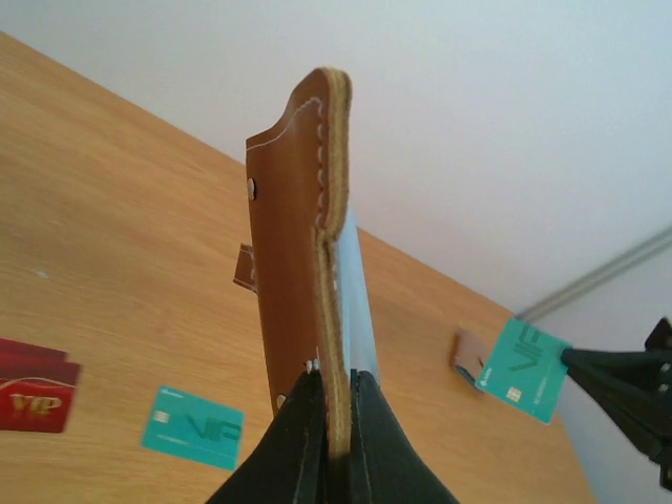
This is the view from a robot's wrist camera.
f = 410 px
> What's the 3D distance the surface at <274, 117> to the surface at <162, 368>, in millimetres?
378 mm.
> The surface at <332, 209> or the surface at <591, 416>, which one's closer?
The surface at <332, 209>.
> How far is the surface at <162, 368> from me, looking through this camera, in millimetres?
370 mm.
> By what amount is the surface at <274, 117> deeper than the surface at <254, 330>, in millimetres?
128 mm.
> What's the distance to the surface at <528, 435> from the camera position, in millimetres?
706 mm.
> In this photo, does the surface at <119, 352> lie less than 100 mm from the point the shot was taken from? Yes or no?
No.
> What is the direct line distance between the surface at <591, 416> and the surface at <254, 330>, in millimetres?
735 mm.
